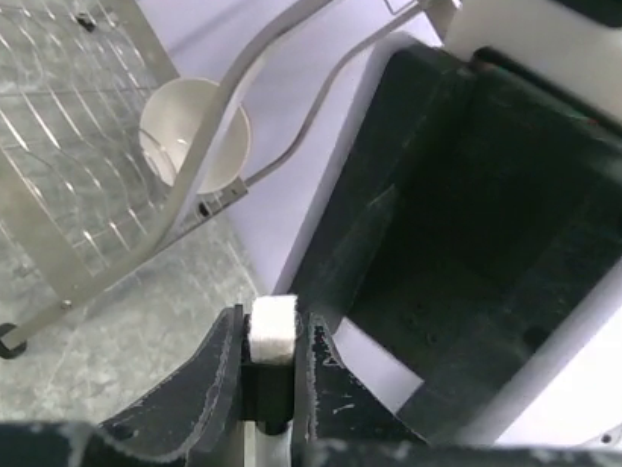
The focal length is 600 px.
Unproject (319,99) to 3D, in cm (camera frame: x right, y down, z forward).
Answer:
(0.9, -15.0, 67.1)

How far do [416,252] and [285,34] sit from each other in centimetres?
16.0

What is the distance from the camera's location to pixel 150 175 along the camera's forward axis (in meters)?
0.67

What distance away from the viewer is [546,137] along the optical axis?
0.14 meters

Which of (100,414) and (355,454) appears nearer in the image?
(355,454)

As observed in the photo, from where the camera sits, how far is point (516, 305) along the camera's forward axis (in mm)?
154

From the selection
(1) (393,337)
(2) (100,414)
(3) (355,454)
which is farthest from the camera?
(2) (100,414)

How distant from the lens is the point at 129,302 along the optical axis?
20.35 inches

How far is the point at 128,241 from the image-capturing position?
0.56 metres

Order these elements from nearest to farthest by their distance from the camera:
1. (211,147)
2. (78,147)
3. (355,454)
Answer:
(355,454) → (211,147) → (78,147)

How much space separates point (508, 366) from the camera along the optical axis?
0.510ft

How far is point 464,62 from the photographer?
16.1cm

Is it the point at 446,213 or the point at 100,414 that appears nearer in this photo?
the point at 446,213

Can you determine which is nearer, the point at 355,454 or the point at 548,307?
the point at 355,454

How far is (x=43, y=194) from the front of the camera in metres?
0.49

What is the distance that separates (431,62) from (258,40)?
0.534 feet

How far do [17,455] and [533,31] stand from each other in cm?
15.2

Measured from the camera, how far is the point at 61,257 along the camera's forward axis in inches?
14.37

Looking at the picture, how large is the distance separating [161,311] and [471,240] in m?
0.44

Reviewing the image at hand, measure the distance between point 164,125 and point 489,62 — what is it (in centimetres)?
50.5

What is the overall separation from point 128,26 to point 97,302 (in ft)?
1.17

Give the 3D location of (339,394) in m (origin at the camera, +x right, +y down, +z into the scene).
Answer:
(0.004, 0.025, 0.091)

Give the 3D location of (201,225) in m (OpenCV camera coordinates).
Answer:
(-0.131, -0.010, 0.710)
